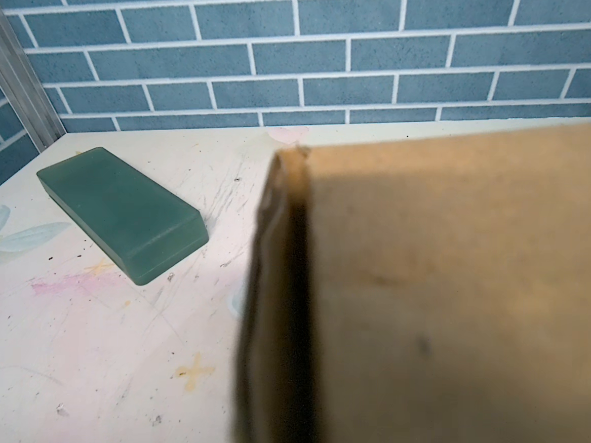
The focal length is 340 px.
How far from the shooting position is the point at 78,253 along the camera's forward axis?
30.6cm

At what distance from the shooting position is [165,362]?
0.217 metres

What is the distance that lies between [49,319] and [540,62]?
56.9cm

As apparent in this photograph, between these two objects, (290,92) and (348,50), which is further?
(290,92)

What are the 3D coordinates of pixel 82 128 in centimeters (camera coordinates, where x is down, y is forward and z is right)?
(-13.1, 54.8, -32.3)

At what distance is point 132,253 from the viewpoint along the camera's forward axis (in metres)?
0.257

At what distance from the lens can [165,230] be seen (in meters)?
0.272

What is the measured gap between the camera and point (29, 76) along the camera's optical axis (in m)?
0.494

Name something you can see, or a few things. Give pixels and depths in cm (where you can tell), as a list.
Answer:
- cardboard (526, 304)
- green block (122, 211): 29.7 cm

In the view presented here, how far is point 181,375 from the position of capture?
20.9 centimetres

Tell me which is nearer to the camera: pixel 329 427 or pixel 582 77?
pixel 329 427

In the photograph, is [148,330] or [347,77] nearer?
[148,330]

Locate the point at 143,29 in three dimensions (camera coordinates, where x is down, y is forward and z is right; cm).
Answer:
(-22.4, 45.5, -19.1)

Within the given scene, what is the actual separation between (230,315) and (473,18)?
16.33 inches

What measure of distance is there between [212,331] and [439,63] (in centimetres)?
40.7

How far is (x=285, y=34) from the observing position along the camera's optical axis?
1.435 feet

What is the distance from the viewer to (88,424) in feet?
0.631

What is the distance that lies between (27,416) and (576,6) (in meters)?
0.605
